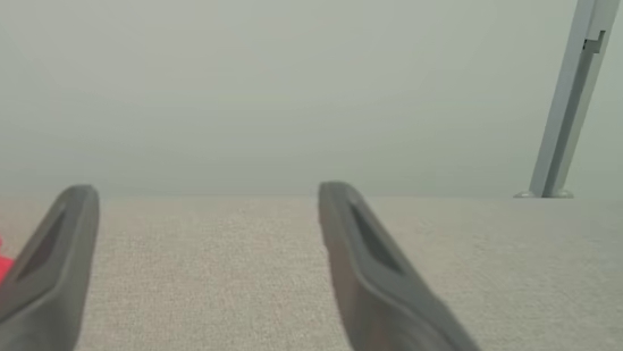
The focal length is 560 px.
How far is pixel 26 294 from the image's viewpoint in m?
0.071

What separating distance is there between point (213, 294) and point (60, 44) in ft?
1.696

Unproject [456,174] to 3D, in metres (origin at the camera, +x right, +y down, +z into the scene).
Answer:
(0.227, -0.003, 0.940)

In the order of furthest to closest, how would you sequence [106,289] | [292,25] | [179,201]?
[292,25], [179,201], [106,289]

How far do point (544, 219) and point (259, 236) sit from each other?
27.6 cm

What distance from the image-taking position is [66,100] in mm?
751

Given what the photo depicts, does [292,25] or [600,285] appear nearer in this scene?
[600,285]

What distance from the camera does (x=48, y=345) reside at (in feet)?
0.240

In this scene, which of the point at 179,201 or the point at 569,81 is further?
the point at 569,81

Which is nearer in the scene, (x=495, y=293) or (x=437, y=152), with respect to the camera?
(x=495, y=293)

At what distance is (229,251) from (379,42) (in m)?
0.492

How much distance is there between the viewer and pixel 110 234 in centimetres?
43.7

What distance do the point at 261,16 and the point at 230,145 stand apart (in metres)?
0.197

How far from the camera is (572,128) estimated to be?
3.119ft

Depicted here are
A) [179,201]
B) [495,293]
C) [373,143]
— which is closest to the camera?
[495,293]

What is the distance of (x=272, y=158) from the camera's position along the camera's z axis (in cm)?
85.9

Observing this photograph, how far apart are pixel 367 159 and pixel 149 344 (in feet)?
2.023

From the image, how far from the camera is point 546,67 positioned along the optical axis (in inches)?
35.27

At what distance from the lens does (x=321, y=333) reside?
349 mm

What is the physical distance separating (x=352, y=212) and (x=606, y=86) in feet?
3.138

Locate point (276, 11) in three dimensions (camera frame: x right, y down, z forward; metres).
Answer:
(-0.050, -0.228, 0.769)

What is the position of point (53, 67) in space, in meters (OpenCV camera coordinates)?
(-0.360, -0.152, 0.729)

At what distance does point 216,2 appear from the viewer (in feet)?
2.444
